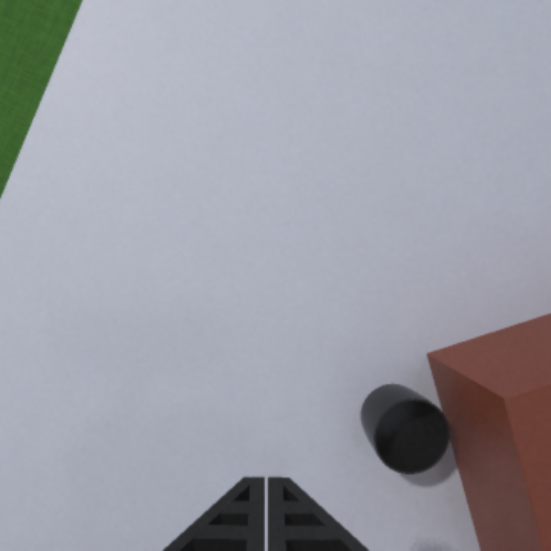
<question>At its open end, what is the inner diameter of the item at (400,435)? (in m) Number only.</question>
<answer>0.036</answer>
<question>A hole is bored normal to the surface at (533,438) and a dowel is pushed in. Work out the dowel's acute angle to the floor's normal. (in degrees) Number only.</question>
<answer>0</answer>
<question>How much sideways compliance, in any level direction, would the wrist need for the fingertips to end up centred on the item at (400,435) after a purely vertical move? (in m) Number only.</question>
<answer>0.088</answer>
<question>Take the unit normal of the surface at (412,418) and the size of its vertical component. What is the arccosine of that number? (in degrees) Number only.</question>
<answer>0</answer>
